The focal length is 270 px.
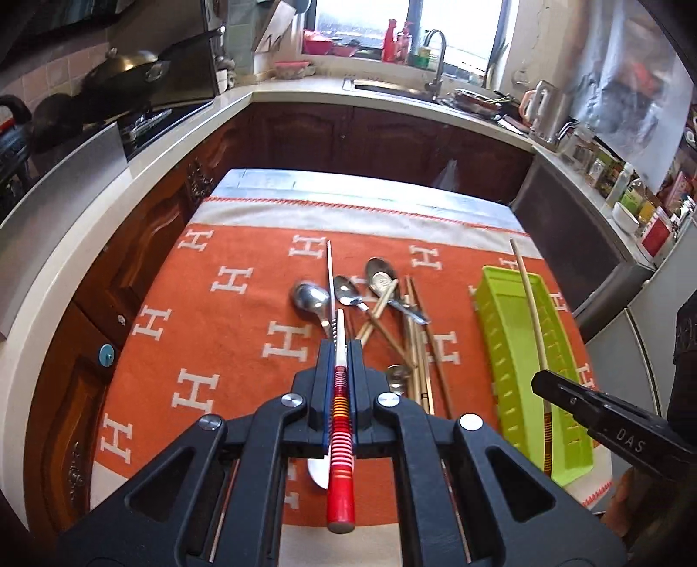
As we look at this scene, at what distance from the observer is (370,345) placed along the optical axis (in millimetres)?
286

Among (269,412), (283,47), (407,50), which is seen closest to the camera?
(269,412)

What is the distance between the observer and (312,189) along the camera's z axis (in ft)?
1.595

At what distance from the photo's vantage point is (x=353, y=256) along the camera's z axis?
1.226ft

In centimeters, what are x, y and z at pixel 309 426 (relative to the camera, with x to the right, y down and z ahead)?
(-1.0, 4.7, 7.2)

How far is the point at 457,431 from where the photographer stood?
6.3 cm

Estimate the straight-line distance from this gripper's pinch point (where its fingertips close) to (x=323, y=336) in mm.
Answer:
160

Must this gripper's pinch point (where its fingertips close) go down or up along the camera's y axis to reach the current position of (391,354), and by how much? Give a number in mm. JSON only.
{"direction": "down", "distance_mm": 53}

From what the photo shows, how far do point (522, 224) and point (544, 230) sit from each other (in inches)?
5.38

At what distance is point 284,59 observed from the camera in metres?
0.932

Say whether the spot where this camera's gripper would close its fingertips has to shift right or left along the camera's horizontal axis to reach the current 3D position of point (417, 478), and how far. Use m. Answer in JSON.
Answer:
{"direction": "right", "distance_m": 0.017}

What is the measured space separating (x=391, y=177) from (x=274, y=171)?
22.41 inches

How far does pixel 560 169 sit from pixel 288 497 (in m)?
1.090

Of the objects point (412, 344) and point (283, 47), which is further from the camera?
point (283, 47)

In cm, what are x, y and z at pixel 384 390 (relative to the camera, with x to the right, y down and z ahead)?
(1.5, 4.1, 8.7)

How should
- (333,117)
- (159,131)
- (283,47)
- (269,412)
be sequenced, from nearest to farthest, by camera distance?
(269,412), (159,131), (333,117), (283,47)

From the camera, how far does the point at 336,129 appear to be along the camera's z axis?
0.827 m

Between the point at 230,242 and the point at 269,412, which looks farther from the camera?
the point at 230,242

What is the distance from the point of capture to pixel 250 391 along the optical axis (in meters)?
0.234

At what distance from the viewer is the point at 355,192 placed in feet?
1.618

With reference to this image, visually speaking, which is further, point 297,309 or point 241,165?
point 241,165

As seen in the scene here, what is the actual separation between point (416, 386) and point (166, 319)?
11.62 inches

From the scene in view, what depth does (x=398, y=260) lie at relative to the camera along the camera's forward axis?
0.379m

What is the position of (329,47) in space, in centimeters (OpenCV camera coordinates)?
(-6.3, -114.1, 99.4)

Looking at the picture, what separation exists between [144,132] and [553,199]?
125.7 cm

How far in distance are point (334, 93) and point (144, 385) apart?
2.944 ft

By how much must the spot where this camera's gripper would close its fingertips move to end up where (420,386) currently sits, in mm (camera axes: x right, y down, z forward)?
(82, 82, 122)
